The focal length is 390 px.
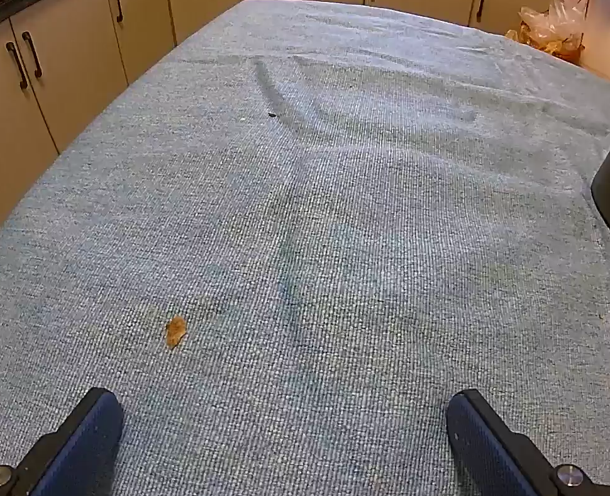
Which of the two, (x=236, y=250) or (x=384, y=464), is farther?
(x=236, y=250)

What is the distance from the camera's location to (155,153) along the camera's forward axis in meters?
0.186

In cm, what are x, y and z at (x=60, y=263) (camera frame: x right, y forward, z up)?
(-10.2, 13.9, -0.5)

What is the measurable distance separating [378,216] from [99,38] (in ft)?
3.731

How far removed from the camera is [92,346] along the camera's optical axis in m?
0.116

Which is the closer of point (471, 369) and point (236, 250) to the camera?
point (471, 369)

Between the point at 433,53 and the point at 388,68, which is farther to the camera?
the point at 433,53

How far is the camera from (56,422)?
0.097 metres

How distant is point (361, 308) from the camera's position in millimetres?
132

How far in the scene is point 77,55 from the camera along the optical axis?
32.50 inches

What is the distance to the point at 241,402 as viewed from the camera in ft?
0.355

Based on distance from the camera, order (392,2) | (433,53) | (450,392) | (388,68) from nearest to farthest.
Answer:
(450,392) < (388,68) < (433,53) < (392,2)

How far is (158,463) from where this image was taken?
93mm

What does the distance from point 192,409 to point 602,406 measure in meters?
0.150

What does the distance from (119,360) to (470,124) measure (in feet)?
0.753

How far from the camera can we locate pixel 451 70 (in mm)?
280

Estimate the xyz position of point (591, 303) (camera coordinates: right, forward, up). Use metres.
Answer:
(0.129, 0.137, -0.022)

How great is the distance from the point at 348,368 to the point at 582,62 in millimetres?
1291

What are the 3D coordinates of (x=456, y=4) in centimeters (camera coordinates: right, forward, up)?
(51.9, 104.9, 83.1)

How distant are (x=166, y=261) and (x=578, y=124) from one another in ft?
1.049

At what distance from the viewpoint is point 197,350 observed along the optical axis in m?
0.118

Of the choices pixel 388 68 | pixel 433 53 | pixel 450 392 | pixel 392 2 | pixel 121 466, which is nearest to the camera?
pixel 121 466
